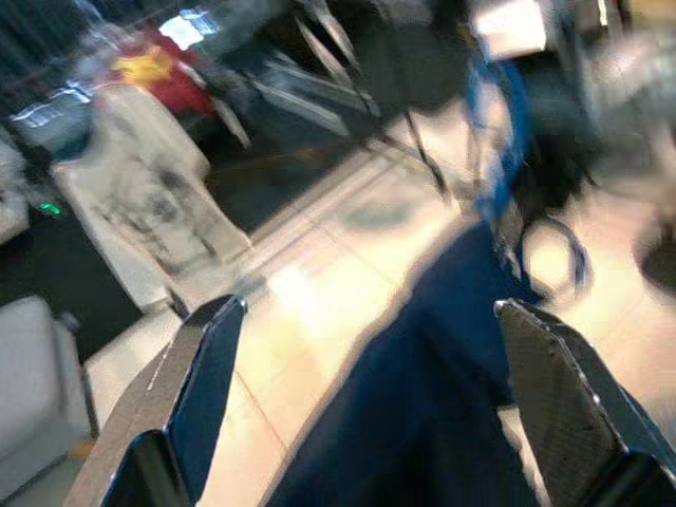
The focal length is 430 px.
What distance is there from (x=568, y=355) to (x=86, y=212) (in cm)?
101.2

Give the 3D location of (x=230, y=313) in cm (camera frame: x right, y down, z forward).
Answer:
(-2.6, 1.4, 10.0)

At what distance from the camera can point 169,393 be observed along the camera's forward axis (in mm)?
72

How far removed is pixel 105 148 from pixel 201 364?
1.026m

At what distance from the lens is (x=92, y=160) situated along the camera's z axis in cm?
92.7

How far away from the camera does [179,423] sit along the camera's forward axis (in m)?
0.069

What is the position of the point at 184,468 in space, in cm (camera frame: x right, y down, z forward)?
(-2.6, 3.6, 7.0)

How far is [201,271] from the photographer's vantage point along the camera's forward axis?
1.158 m

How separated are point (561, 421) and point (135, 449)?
0.074m

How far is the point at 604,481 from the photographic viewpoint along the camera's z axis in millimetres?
68

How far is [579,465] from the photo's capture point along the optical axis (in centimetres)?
7.3

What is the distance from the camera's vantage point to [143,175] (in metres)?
1.015

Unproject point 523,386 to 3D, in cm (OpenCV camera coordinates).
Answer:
(4.1, 3.0, 9.6)

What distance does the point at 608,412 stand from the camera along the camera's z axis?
0.069 metres

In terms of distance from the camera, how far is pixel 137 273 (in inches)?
39.31

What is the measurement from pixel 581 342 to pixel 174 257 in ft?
3.633
